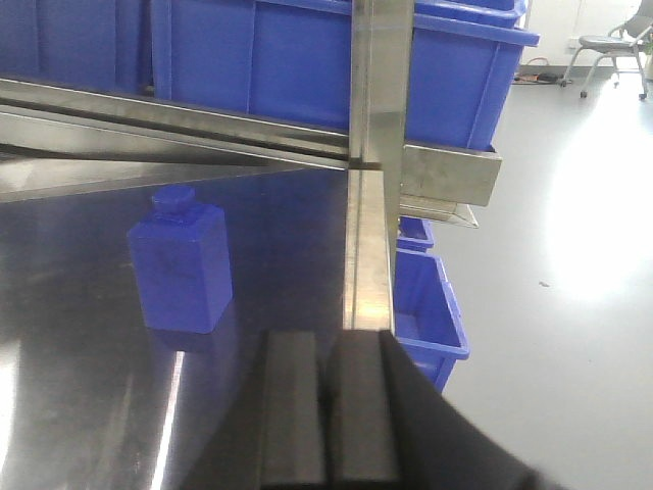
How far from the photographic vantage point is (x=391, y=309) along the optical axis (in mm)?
350

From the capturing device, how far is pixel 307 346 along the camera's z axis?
0.10 m

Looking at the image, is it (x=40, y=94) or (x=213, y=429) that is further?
(x=40, y=94)

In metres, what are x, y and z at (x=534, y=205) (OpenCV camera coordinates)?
(0.920, -0.095, 2.223)

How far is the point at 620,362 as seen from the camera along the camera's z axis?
1.36m

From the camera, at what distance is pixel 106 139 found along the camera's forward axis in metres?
0.60

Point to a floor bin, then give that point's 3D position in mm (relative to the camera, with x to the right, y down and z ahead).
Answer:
(429, 306), at (260, 199, 1259)

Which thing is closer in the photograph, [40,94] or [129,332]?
[129,332]

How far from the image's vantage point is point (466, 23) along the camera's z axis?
1.879ft

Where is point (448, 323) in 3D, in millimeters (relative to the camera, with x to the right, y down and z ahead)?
(279, 217, 1140)

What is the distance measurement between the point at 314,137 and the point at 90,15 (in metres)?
0.34

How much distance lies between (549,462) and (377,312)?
98.2cm

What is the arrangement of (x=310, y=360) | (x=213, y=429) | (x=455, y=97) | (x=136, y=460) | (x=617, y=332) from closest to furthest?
(x=310, y=360), (x=136, y=460), (x=213, y=429), (x=455, y=97), (x=617, y=332)

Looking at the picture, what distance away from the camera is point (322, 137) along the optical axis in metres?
0.63

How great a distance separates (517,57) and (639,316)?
1279mm

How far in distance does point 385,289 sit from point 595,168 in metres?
2.64

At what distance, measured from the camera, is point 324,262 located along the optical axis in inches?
15.87

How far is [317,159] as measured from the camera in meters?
0.61
